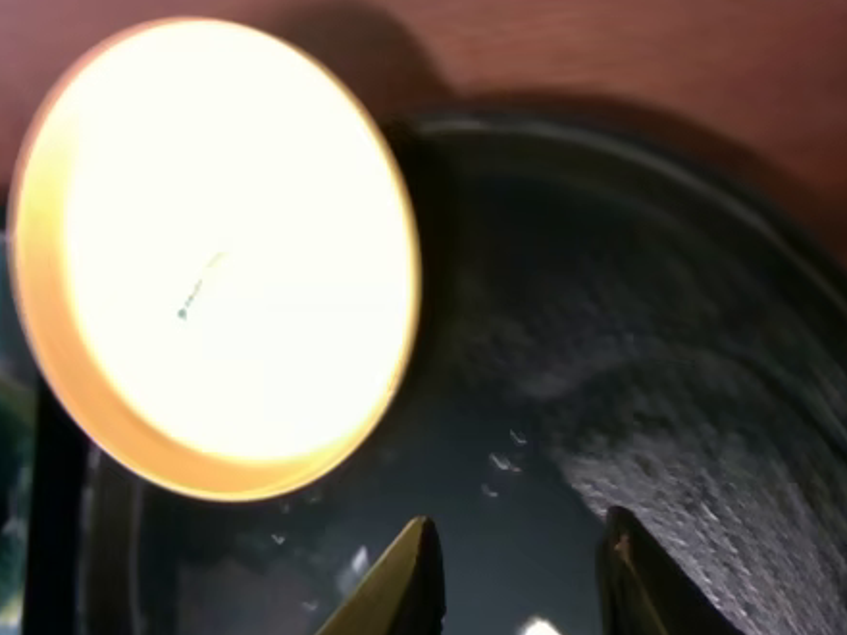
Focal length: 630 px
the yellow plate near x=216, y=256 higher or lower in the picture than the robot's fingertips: higher
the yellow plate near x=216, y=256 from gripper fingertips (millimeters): 214
